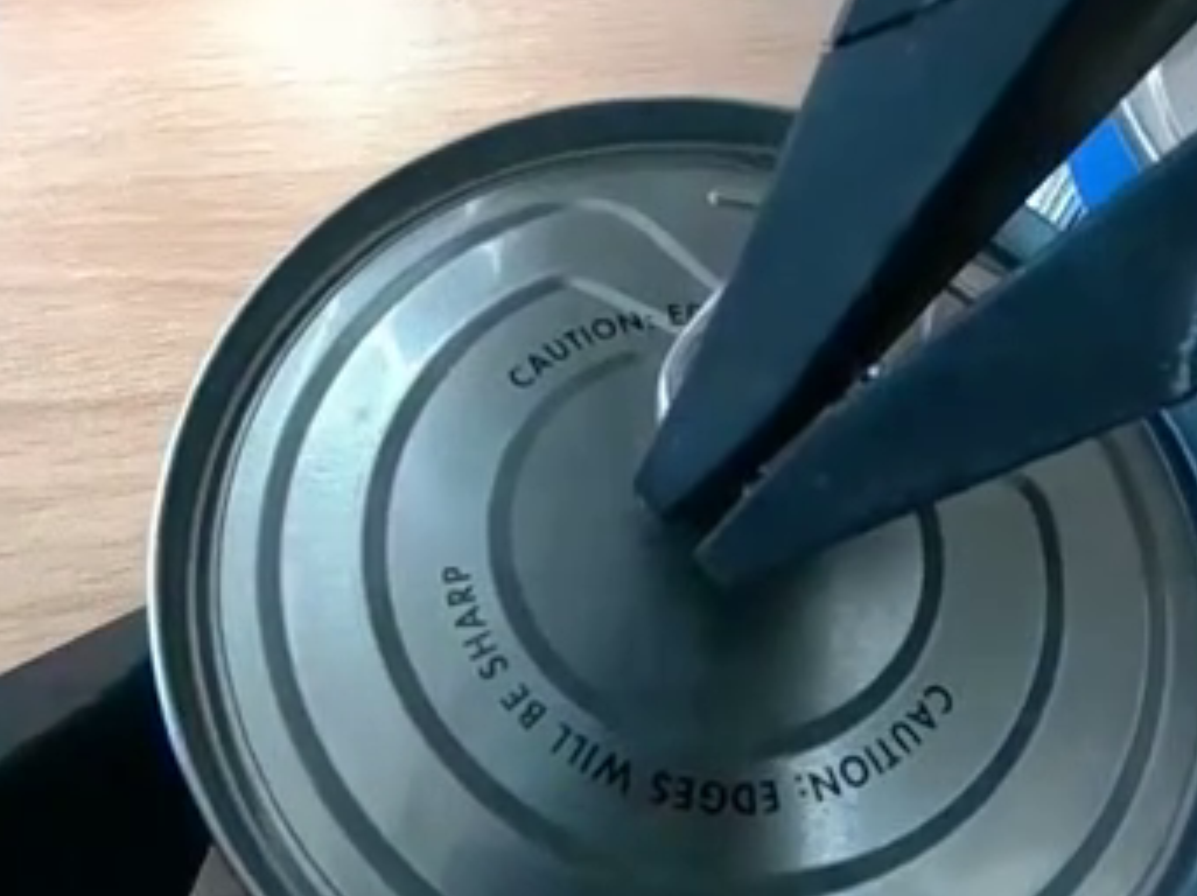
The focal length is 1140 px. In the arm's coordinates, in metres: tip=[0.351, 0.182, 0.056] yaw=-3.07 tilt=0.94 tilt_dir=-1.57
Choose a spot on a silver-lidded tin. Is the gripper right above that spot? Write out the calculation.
Silver-lidded tin: pixel (719, 663)
Going straight down, the gripper lands at: (691, 621)
Gap right in the image ≈ -0.002 m
Gap up in the image ≈ -0.014 m
Image right, in the arm's axes = (cos(yaw), sin(yaw)) = (cos(-3.07), sin(-3.07)) = (-0.997, -0.072)
Image up, in the arm's axes = (-sin(yaw), cos(yaw)) = (0.072, -0.997)
Move = gap right * image right + gap up * image up = -0.002 * (-0.997, -0.072) + (-0.014) * (0.072, -0.997) = (0.001, 0.014) m
New position = tip + move = (0.351, 0.182) + (0.001, 0.014) = (0.352, 0.196) m
Length of the move = sqrt(0.001^2 + 0.014^2) = 0.014 m
Lined up (within 0.02 m)? 0.014 < 0.02, so yes
